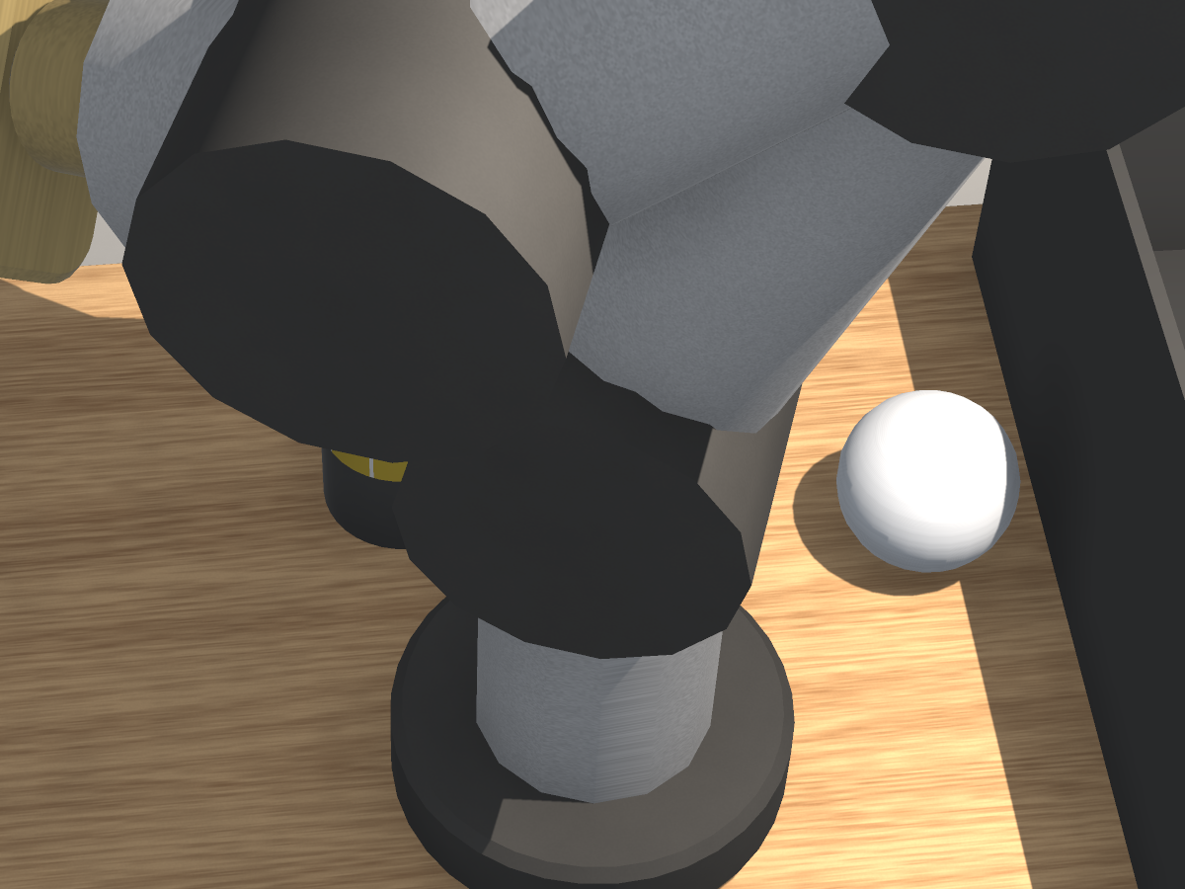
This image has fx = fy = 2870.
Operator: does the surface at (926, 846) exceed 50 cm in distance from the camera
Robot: yes
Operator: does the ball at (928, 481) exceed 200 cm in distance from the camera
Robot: no
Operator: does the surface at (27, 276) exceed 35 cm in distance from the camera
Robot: yes
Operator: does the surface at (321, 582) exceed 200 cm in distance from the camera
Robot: no
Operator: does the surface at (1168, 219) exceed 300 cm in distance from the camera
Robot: no
